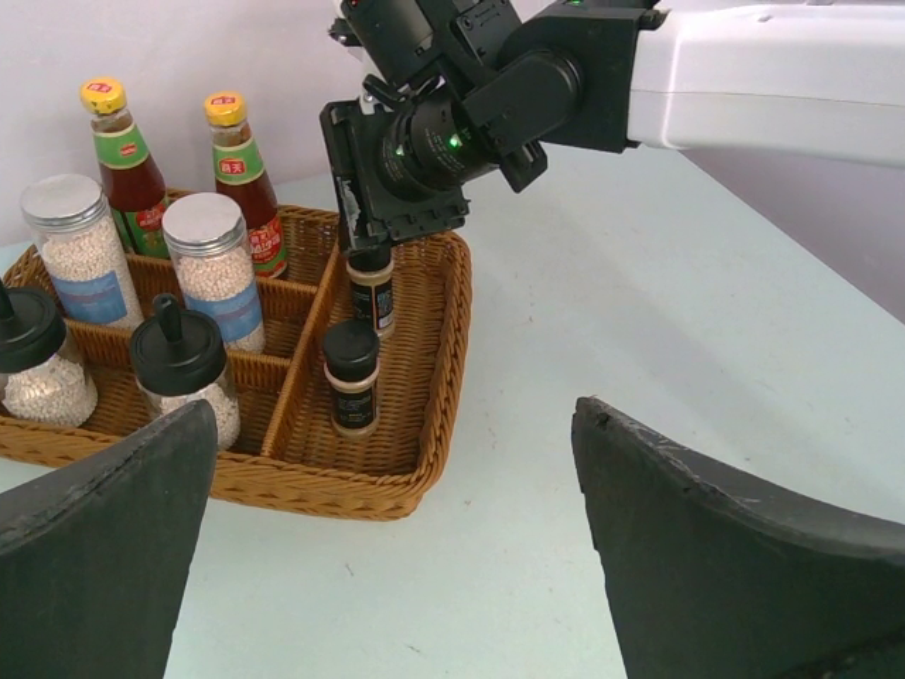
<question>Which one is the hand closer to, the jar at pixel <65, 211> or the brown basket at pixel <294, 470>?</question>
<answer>brown basket</answer>
